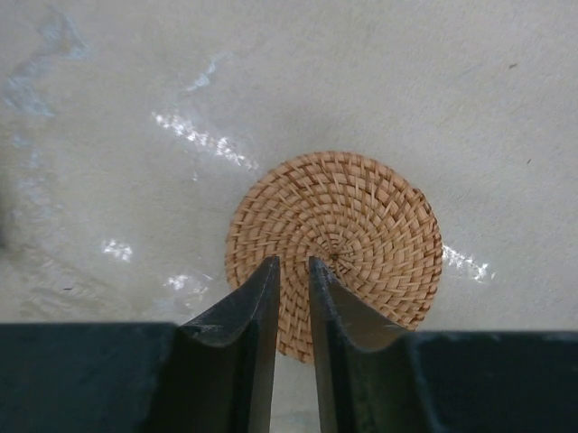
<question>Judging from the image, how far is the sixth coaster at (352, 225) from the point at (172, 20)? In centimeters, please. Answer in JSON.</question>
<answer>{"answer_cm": 14.1}</answer>
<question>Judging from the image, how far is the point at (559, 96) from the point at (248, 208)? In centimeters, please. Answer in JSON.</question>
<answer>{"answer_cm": 16.1}</answer>
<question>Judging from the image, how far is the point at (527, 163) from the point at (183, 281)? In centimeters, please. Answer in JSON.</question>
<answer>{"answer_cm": 18.4}</answer>
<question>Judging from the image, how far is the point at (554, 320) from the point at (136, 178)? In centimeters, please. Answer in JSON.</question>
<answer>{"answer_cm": 22.5}</answer>
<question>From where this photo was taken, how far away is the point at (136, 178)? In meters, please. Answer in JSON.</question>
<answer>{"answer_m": 0.187}</answer>
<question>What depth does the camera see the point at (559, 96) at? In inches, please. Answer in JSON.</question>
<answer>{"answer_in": 6.7}</answer>
